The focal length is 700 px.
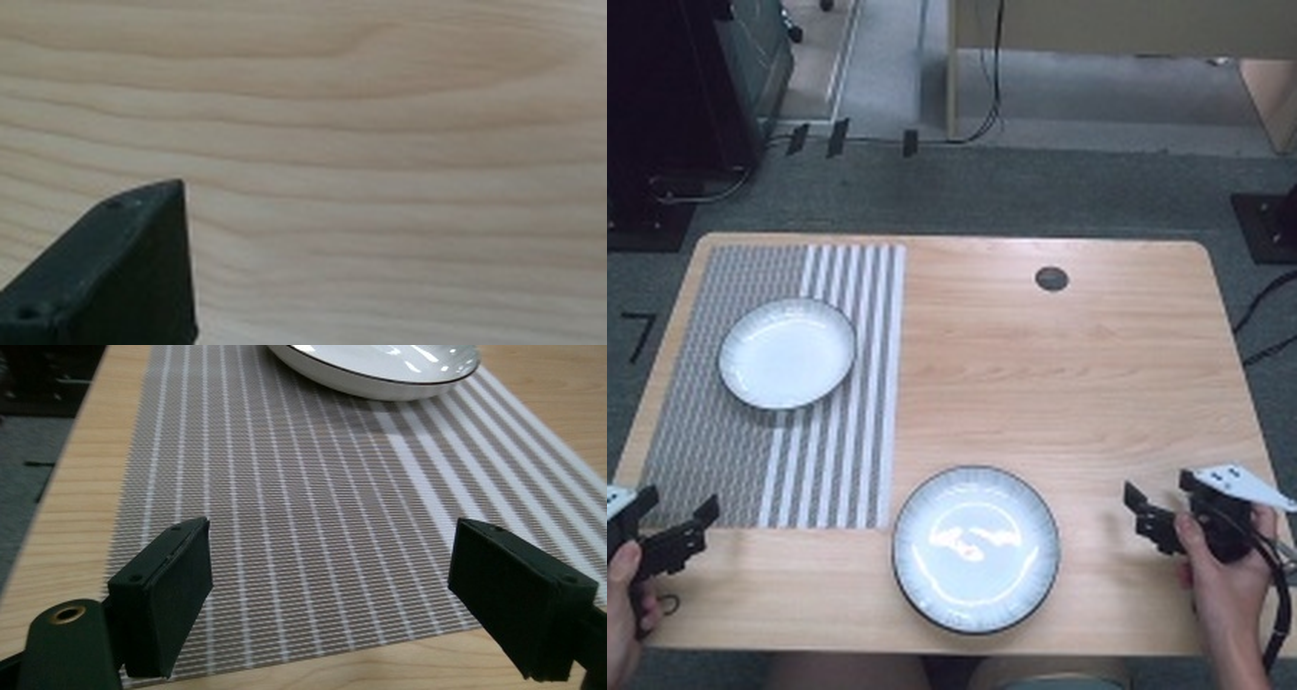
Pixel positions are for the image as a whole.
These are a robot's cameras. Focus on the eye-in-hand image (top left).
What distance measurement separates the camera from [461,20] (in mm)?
171

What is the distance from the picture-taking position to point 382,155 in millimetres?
153

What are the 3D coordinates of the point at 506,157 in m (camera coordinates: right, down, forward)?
(0.043, -0.003, 0.144)

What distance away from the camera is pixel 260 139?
166 mm

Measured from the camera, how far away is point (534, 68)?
6.14 inches

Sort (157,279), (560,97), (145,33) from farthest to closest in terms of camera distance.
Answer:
(145,33)
(560,97)
(157,279)

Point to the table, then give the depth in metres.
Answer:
(480, 36), 0.167 metres

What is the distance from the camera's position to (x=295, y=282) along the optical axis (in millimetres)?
141

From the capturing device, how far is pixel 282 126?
167mm

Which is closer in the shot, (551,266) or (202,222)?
(551,266)

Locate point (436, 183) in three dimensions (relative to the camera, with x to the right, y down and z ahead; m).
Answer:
(0.028, 0.002, 0.145)

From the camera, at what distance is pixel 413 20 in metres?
0.176

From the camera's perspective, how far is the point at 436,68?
0.538ft

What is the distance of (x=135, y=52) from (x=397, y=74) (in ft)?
0.249

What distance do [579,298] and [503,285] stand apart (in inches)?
0.55

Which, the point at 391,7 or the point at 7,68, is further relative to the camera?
the point at 7,68

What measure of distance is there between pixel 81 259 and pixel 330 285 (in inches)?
2.68

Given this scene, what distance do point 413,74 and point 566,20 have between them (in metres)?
0.040
